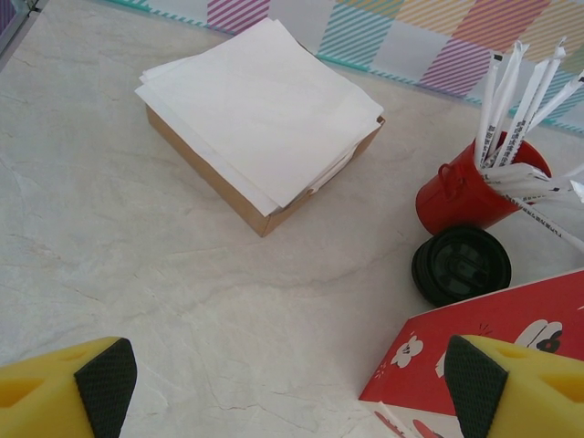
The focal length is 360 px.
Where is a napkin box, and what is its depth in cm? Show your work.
Pixel: (265, 119)
Opposite edges: (204, 52), (329, 180)
Size in the image = √((329 − 204)² + (180 − 52)²) = 179 px
Actual size ≈ 21.0 cm
Distance = focal length × actual size ÷ size in the image = 360 × 21.0 ÷ 179 = 42.2 cm
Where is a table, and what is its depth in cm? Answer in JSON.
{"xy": [182, 301], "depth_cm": 36.2}
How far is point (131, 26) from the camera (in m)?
0.496
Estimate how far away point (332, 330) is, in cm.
38.3
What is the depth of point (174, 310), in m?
0.358
